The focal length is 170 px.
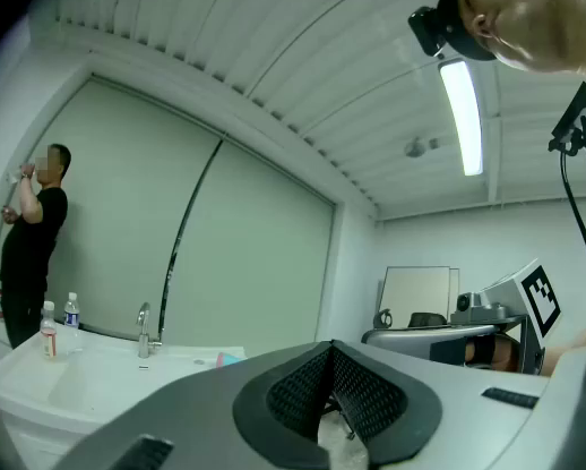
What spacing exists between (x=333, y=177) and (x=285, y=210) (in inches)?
33.00

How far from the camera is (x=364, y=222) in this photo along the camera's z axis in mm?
2774

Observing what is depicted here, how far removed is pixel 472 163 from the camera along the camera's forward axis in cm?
102.2

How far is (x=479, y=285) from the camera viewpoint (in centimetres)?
130.6

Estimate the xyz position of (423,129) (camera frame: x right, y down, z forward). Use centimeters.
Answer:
(128.1, -115.3, 134.0)

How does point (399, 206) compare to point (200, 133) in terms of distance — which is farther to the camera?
point (399, 206)

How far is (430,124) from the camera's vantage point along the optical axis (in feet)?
4.08

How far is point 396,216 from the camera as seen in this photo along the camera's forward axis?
2.59m

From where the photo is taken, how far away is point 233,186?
1801 millimetres

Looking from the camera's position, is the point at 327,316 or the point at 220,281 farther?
the point at 327,316

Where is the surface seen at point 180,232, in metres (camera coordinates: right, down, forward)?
(-1.014, -0.039, 1.468)

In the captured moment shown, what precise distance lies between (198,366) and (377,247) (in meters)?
2.95

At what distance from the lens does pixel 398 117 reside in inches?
53.42

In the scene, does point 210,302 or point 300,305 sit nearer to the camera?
point 210,302

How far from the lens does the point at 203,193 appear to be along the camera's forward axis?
1617 mm

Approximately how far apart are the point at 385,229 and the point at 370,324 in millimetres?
1711

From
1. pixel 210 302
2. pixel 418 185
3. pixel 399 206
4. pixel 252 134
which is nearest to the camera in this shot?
pixel 210 302

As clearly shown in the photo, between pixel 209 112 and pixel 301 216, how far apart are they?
1.57 m

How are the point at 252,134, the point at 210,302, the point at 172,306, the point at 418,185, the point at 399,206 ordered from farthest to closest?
the point at 399,206 → the point at 418,185 → the point at 252,134 → the point at 210,302 → the point at 172,306

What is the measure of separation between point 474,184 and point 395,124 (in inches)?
57.14

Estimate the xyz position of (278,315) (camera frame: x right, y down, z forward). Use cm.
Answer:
(-18.9, 93.7, 189.9)

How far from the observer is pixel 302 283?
7.068 ft

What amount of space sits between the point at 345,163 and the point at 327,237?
42.54 inches
